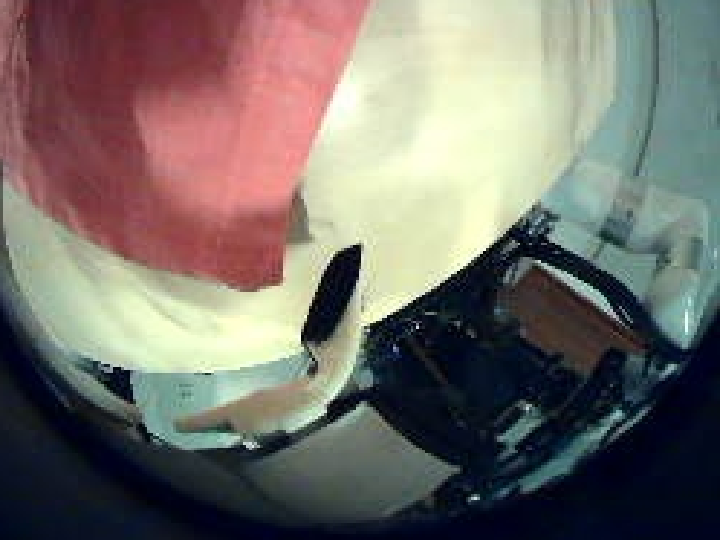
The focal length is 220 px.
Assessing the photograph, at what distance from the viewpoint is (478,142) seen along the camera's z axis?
96 millimetres

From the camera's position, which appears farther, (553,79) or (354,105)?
(553,79)

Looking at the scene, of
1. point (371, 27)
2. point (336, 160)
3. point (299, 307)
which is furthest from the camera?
point (299, 307)

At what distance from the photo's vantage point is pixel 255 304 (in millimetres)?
119

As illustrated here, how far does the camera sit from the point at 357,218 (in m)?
0.098

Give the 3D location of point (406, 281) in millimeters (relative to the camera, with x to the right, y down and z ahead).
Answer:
(30, 9, 158)

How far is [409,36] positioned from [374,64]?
0.019 meters

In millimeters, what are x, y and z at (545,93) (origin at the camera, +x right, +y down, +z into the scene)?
(144, -103, 94)

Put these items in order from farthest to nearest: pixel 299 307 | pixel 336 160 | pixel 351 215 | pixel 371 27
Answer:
1. pixel 299 307
2. pixel 351 215
3. pixel 336 160
4. pixel 371 27

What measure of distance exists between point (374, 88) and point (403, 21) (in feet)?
0.093

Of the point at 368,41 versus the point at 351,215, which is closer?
the point at 368,41

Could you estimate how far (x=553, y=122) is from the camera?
12.3 cm

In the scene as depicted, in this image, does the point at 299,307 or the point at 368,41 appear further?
the point at 299,307

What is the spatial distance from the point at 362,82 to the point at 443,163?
2.36 inches

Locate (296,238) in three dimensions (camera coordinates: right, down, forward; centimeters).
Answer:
(-2.7, -1.2, 9.4)

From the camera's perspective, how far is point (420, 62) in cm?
5.3

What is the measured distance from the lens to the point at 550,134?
13.0cm

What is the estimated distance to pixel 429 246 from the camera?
140mm

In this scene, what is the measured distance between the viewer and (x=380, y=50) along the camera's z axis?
4.6 cm

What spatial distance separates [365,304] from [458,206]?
0.085 metres

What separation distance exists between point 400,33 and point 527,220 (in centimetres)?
36.7

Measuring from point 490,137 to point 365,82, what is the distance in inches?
3.37

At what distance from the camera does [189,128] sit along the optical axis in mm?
44
